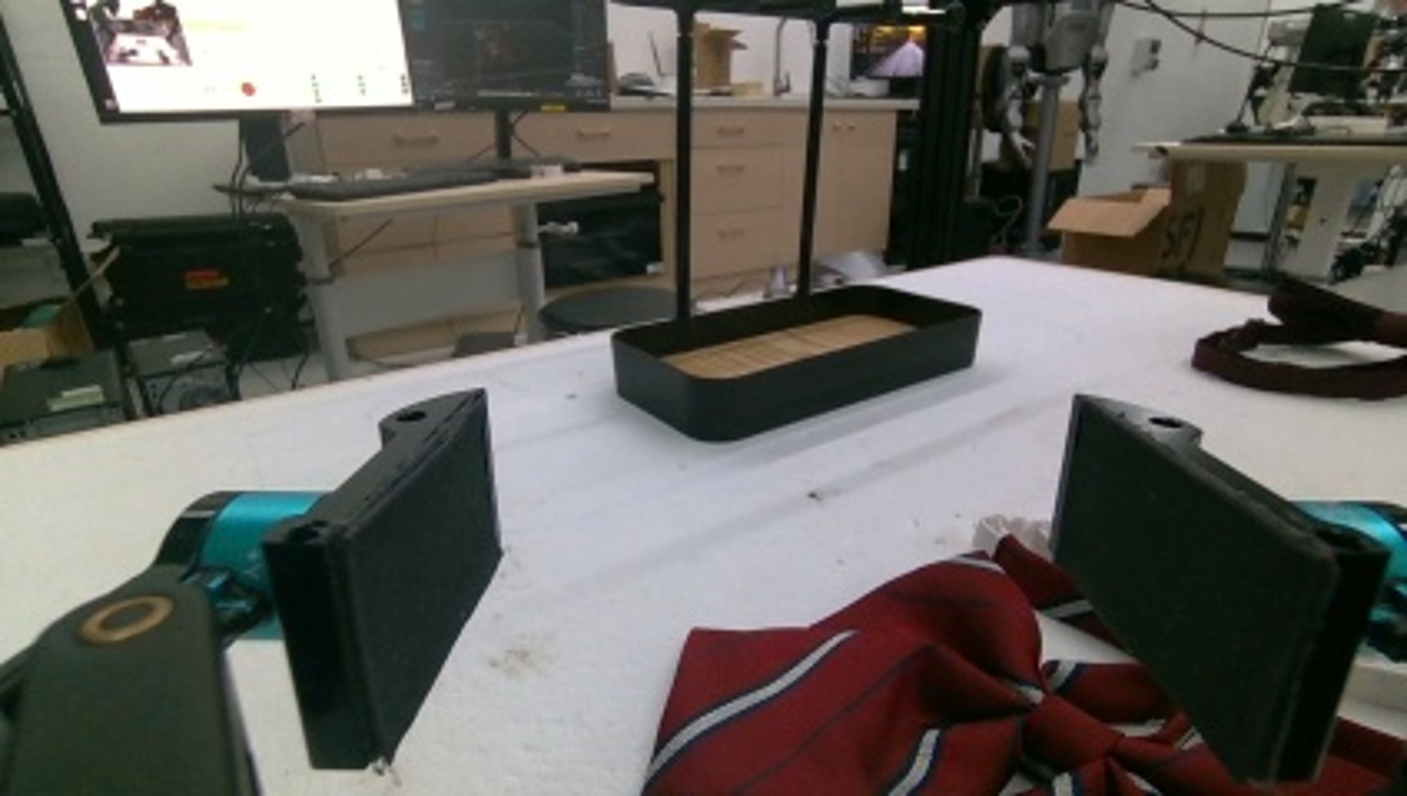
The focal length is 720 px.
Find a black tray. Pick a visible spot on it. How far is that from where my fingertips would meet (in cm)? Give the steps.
Where the fingertips would meet: at (765, 445), depth ≈ 11.4 cm
Black tray: at (721, 402), depth ≈ 31.3 cm
Ahead = object depth − fingertip depth = 31.3 − 11.4 = 19.9 cm
Right of the fingertips ≈ -0.2 cm
Down from the fingertips ≈ -0.5 cm
Total distance = √(ahead² + right² + down²) = √(19.9² + (-0.2)² + (-0.5)²) = 19.9 cm
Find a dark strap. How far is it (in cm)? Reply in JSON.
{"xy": [1325, 320], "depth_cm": 42.0}
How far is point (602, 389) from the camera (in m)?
0.386
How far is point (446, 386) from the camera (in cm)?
39.3
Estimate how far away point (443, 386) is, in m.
0.394
